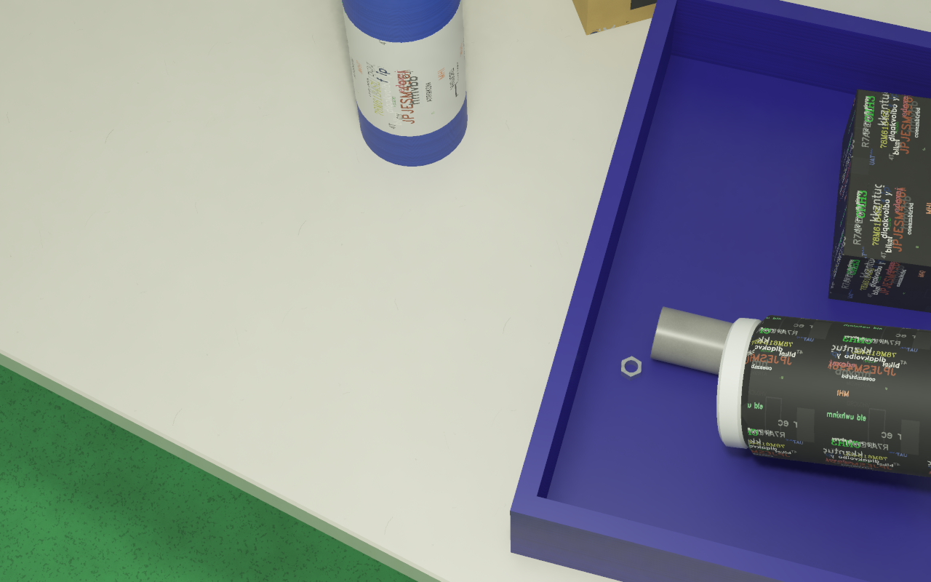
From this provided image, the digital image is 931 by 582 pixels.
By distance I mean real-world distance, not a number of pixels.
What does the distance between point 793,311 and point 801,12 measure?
20.2 centimetres

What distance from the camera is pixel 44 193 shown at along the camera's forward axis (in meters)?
1.28

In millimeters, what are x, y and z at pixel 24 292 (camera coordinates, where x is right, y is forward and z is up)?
(-298, 1248, -1)

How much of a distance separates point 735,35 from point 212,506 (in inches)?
36.52

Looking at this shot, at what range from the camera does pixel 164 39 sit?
1.34 metres

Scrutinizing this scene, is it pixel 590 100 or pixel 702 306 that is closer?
pixel 702 306

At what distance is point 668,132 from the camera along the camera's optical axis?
1288 mm

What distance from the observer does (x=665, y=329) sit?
118.2 centimetres

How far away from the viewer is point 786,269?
123.7 cm

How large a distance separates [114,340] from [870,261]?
49.6cm

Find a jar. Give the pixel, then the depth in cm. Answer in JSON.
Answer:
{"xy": [828, 393], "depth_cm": 107.5}

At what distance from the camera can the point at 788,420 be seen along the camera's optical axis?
42.77 inches

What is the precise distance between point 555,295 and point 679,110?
0.17 metres

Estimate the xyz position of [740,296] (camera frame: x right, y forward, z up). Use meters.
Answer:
(0.183, 1.229, -0.004)

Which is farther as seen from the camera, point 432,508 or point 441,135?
point 441,135

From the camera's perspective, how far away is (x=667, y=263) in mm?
1242

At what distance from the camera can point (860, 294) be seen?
1.21 meters

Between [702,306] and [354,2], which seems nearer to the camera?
[354,2]
